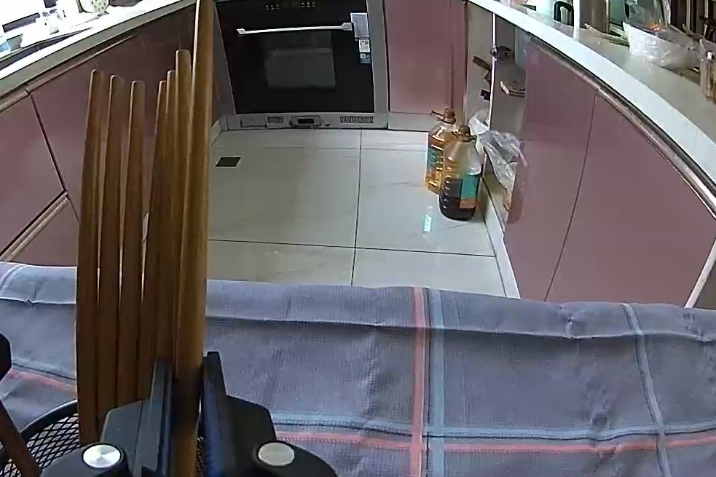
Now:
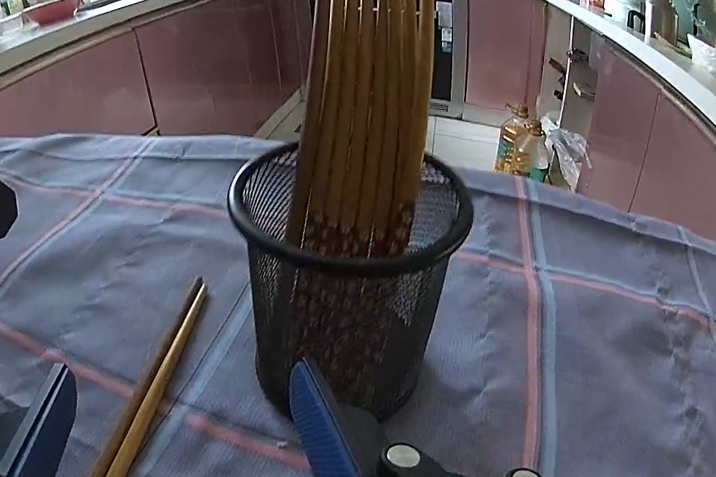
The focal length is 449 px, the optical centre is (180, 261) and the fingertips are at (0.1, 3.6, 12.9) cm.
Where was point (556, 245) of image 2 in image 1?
[460, 390]
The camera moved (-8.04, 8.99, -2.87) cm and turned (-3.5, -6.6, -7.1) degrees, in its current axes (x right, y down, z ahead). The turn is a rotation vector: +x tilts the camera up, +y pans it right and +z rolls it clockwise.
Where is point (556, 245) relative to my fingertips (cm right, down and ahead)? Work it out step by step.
In image 1: (460, 390)
Lens distortion: too large to triangulate
Depth by eye: about 21.8 cm
Right of the camera: about 24.8 cm
Down from the camera: about -1.1 cm
Offset = (right, down, depth) - fingertips = (24.8, -1.1, 21.8) - (0.1, 3.6, 12.9) = (24.7, -4.7, 8.9) cm
Between the fingers? no
